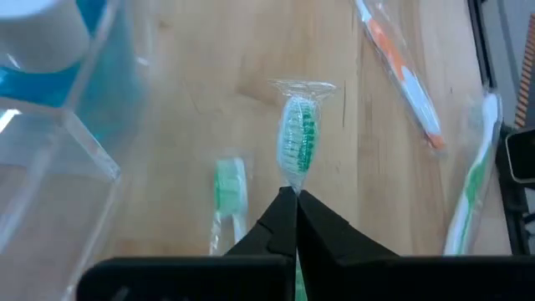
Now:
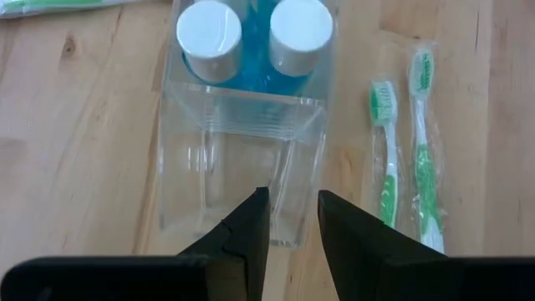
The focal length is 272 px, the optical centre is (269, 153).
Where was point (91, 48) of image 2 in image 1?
out of view
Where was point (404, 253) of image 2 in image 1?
on the gripper
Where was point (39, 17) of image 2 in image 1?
out of view
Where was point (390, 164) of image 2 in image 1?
hidden
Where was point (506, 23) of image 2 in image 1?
[371, 100]
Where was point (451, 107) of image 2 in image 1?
[318, 190]
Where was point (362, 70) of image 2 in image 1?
[209, 142]
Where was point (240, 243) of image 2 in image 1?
on the gripper
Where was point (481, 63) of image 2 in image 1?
[349, 140]
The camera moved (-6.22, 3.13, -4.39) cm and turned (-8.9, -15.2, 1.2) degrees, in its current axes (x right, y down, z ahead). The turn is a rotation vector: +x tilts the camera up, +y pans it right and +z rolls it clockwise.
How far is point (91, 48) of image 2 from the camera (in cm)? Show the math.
Same point in image 1: out of view, so can't triangulate
Depth ≈ 18.6 cm
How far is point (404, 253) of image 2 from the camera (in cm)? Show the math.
Same point in image 1: it moves with the camera, so can't triangulate
Depth ≈ 5.9 cm
